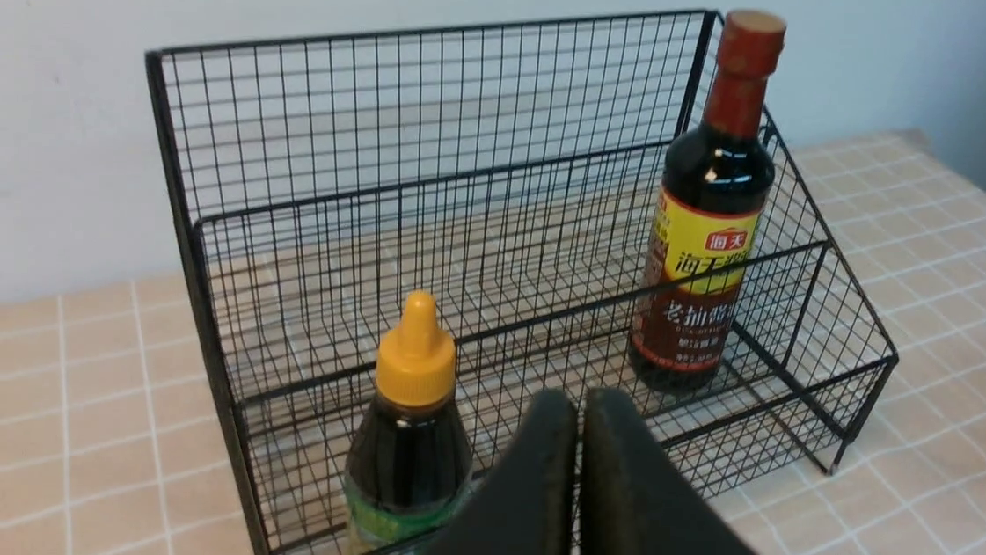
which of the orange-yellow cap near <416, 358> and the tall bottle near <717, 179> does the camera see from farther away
the tall bottle
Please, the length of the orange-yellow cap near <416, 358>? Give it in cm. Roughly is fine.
approx. 5 cm
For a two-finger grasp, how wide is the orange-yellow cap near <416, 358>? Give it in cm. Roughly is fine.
approx. 3 cm
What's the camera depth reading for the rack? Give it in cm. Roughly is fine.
approx. 64 cm
